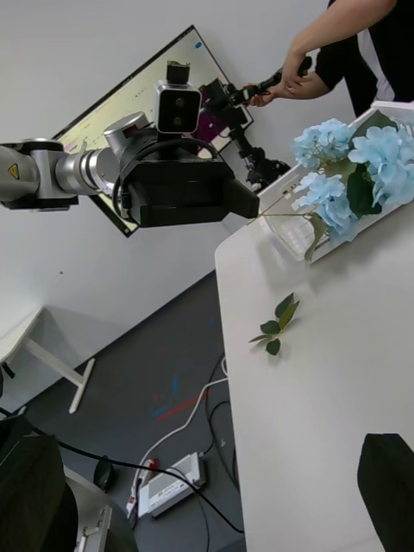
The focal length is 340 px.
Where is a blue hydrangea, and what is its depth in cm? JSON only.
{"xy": [332, 139], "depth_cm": 73.8}
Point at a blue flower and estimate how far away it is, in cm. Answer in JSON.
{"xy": [331, 200], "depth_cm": 61.9}
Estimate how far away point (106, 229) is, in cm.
262.4
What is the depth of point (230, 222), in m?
2.670
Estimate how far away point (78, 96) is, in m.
2.181
